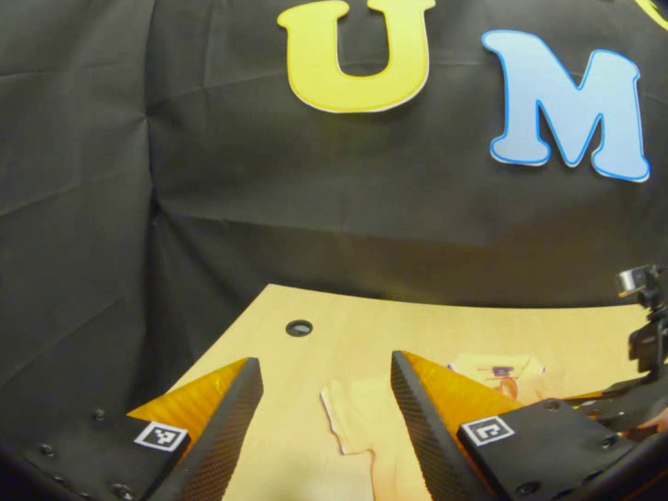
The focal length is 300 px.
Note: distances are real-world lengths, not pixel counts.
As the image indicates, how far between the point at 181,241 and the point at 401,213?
667 millimetres

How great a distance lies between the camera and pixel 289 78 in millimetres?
573

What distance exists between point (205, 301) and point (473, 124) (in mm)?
951

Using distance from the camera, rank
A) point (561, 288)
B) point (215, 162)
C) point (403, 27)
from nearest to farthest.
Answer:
1. point (403, 27)
2. point (561, 288)
3. point (215, 162)

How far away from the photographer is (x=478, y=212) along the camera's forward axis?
1.798 ft

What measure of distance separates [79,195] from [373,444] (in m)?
0.93

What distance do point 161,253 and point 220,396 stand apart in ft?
3.10

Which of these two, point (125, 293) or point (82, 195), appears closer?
point (82, 195)

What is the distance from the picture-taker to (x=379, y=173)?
587 millimetres

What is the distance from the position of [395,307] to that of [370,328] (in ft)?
0.32

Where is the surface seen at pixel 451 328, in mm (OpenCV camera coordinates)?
(251, 193, 575)

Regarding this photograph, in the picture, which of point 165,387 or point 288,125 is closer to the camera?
point 288,125

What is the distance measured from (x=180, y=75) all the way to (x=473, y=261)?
99.8 cm

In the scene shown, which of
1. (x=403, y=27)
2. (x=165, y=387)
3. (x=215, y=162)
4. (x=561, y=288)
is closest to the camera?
(x=403, y=27)

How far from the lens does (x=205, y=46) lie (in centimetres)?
59.8

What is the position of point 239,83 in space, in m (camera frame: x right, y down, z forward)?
(-0.242, -0.485, 0.612)

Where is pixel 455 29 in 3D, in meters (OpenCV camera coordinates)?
(0.278, -0.537, 0.421)

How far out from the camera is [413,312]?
2.075 ft

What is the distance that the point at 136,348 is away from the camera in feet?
2.50

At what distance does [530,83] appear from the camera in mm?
409

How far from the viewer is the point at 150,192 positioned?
0.81 m

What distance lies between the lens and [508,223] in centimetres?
53.6
